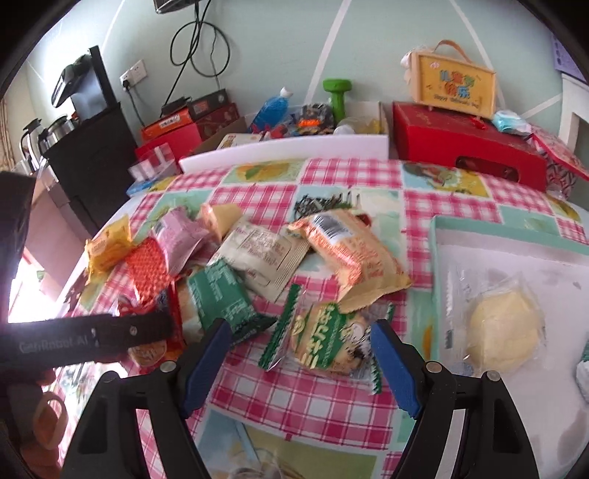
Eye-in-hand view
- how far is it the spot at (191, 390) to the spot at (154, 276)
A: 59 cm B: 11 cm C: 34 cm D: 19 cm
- D
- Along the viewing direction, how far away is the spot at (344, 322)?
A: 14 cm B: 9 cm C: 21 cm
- A
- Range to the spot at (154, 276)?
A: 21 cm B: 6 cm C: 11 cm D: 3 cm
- A
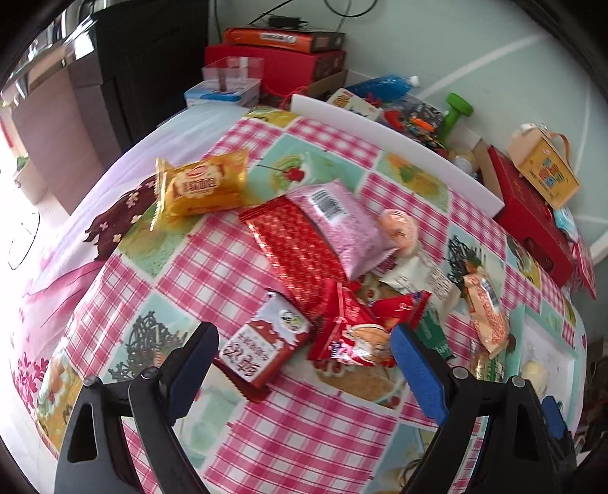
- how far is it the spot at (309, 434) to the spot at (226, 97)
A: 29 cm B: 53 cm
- B
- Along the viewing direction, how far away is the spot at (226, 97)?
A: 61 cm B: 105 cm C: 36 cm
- C
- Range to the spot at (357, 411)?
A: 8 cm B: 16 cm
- B
